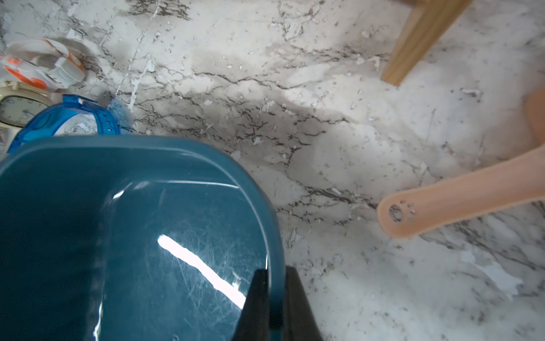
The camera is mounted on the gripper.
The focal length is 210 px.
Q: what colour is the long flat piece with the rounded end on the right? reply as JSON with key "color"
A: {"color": "peach"}
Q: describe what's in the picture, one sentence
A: A black gripper is over the edge of a blue plastic bin on a marble-patterned surface, with a few small items at the upper left and a long flat piece with a rounded end on the right.
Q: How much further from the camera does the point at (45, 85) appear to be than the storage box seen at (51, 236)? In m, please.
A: 0.046
